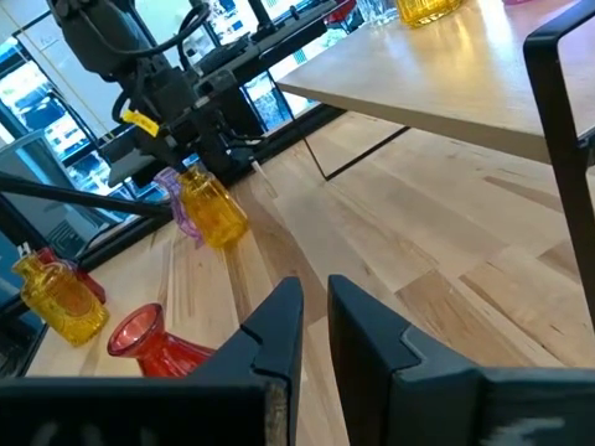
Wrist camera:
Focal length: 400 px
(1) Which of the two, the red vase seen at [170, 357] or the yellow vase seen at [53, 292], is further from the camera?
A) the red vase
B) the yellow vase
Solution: B
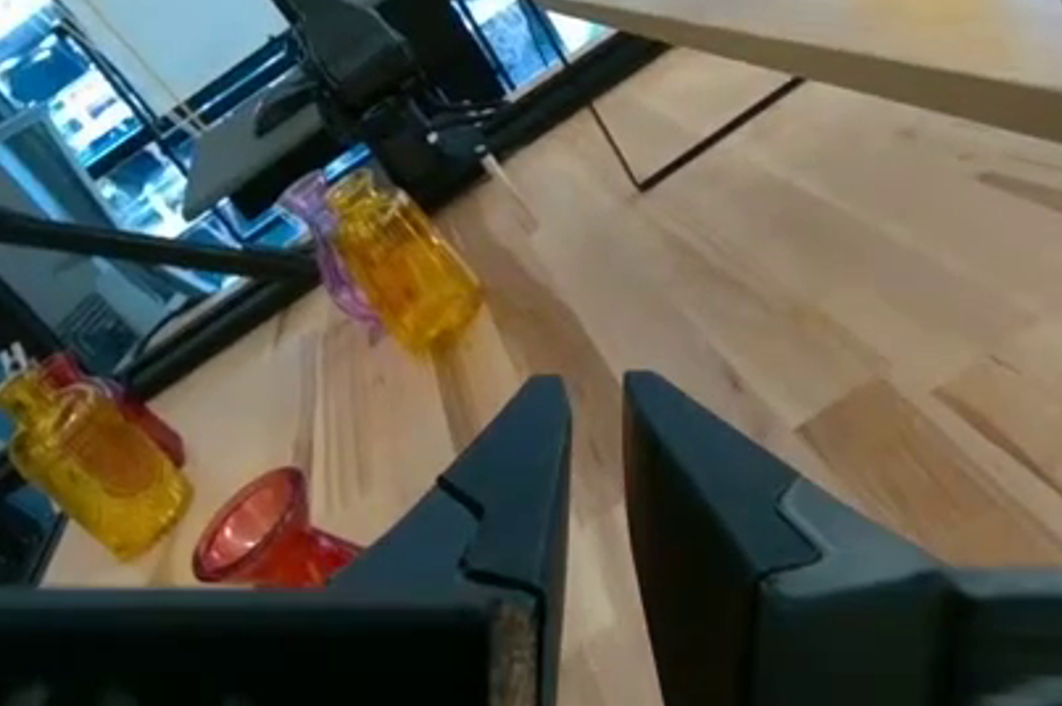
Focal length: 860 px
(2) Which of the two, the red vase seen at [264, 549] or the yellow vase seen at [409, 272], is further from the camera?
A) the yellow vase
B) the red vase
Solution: A
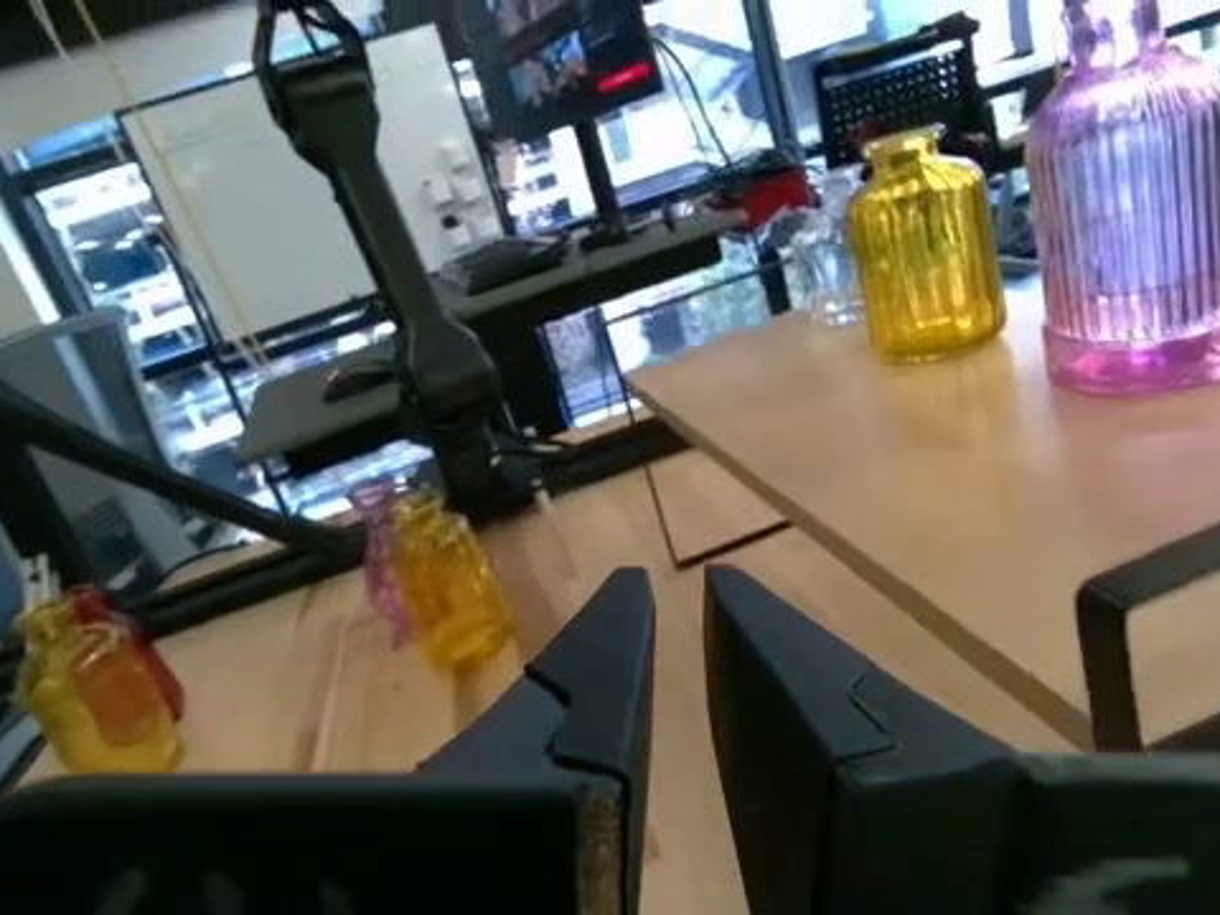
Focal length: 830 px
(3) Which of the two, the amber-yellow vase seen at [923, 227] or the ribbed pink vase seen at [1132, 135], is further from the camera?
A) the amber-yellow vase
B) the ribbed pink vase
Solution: A
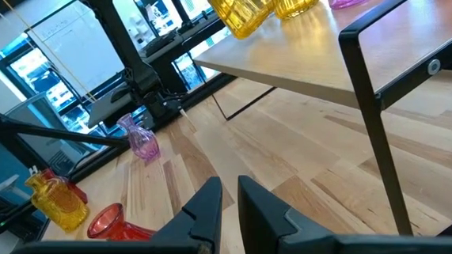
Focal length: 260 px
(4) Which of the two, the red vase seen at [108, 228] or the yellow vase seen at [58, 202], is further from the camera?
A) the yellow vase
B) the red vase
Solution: A
